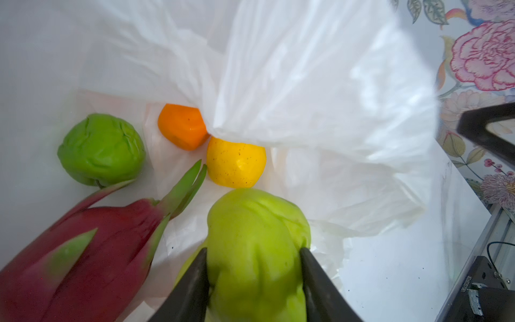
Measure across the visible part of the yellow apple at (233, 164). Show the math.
Real span: about 6.8 cm
Opposite edges: (206, 159), (263, 170)
Apparent span = sqrt((263 - 206)^2 + (170 - 159)^2) = 58 px
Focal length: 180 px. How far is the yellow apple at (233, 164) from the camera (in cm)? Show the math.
Distance = focal length * real span / apparent span = 180 * 6.8 / 58 = 21.1 cm
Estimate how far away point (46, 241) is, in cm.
12.6
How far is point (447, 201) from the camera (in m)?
0.403
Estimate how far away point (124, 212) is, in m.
0.162
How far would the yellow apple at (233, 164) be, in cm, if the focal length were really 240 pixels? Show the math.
Distance = focal length * real span / apparent span = 240 * 6.8 / 58 = 28.1 cm
